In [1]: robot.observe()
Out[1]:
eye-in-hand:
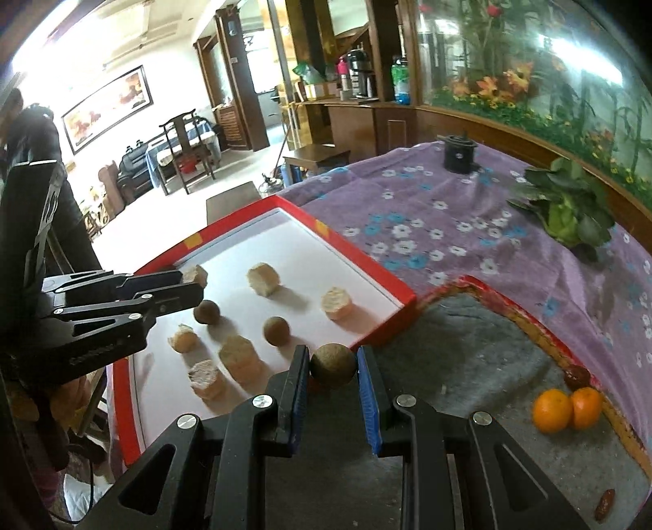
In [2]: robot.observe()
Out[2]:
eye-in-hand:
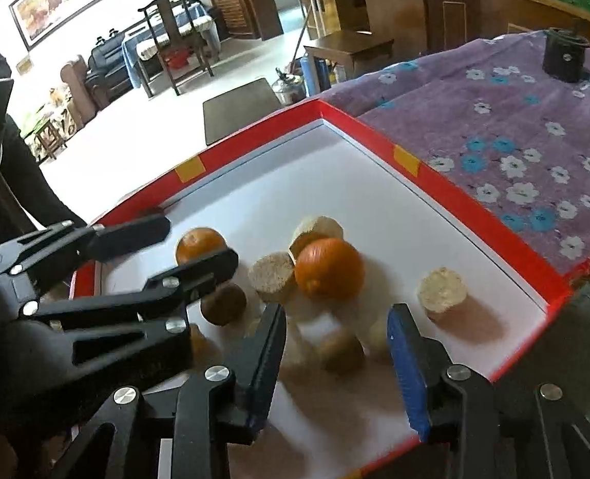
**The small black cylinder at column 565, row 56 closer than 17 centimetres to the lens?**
no

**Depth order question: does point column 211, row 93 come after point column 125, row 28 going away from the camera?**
no

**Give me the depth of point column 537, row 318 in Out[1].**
approximately 17.4 centimetres

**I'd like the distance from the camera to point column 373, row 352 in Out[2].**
approximately 13.9 centimetres

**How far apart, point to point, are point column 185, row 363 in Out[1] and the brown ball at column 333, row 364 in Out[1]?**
approximately 15.7 centimetres

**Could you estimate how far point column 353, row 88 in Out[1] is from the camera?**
approximately 128.4 centimetres

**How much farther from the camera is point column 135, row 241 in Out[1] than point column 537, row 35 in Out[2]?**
166.2 centimetres

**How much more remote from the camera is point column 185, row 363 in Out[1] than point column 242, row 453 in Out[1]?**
approximately 13.7 centimetres

